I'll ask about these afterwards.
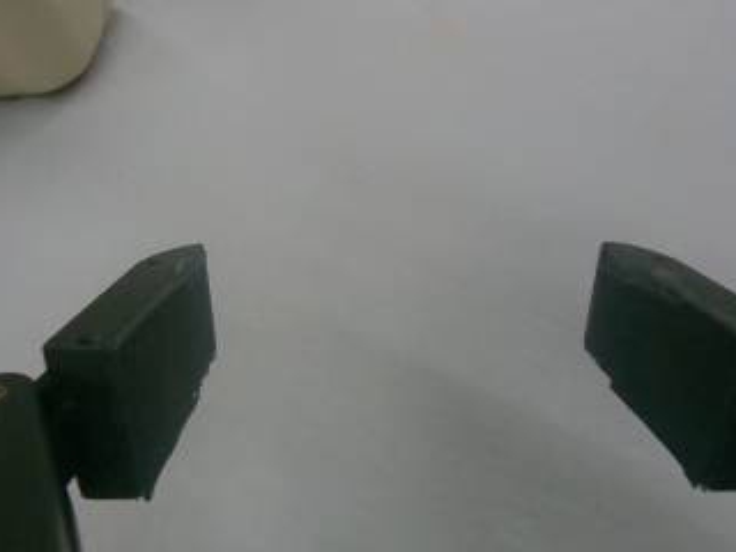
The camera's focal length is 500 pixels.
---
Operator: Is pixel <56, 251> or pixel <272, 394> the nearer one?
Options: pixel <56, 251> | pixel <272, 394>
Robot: pixel <272, 394>
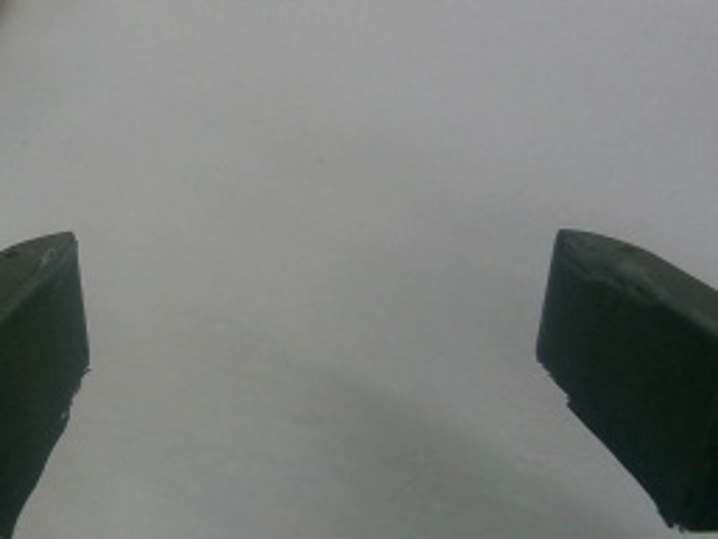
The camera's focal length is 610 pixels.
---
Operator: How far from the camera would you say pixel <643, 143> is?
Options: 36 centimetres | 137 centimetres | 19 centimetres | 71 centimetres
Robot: 19 centimetres
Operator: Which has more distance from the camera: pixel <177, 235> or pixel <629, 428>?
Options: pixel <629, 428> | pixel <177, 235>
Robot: pixel <177, 235>
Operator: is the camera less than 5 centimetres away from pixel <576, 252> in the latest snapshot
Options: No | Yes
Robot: No
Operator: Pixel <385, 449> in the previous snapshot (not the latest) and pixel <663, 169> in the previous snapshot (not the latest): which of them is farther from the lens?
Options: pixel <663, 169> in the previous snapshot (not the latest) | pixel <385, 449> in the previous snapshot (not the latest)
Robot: pixel <663, 169> in the previous snapshot (not the latest)
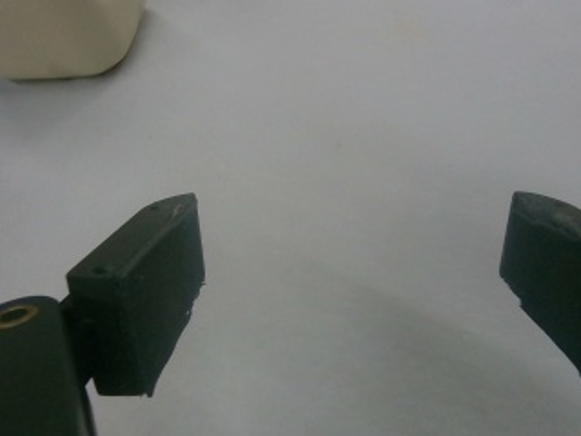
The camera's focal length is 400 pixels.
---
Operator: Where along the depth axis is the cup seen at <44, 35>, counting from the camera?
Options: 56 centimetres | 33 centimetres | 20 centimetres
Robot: 20 centimetres
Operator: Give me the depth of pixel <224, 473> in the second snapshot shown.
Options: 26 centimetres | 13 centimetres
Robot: 13 centimetres
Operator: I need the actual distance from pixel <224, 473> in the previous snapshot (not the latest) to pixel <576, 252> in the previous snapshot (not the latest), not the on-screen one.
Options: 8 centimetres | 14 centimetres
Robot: 8 centimetres
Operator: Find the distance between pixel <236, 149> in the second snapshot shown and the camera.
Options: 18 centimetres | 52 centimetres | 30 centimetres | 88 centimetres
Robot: 18 centimetres
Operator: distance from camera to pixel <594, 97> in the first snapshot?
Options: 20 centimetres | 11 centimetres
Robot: 20 centimetres
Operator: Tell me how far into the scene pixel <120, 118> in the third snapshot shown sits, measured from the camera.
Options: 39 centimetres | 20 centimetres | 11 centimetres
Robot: 20 centimetres
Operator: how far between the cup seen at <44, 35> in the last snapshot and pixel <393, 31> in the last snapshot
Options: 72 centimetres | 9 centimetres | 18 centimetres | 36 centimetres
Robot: 18 centimetres
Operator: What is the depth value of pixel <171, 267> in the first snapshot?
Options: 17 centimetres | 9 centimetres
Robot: 9 centimetres
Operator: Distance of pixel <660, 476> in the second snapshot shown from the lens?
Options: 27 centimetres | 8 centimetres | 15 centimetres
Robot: 8 centimetres
